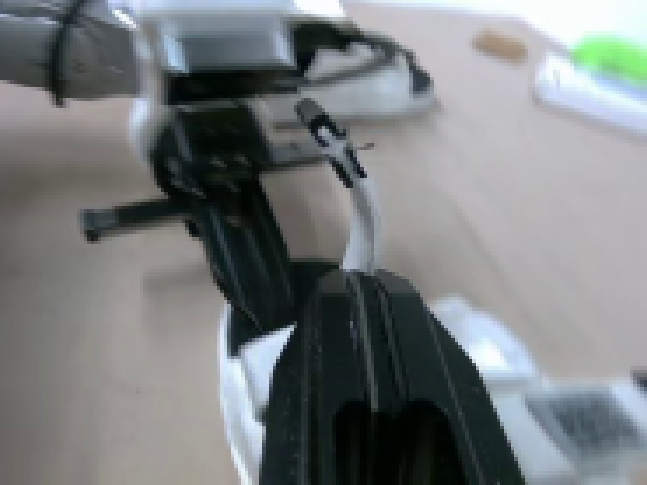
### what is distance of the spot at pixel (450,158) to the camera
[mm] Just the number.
340

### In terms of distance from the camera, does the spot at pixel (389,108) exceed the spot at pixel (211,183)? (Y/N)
Y

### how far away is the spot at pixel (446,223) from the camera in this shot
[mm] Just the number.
278

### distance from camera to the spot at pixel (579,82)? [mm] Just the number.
441

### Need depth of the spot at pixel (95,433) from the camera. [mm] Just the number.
151

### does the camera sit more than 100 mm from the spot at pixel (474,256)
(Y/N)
Y

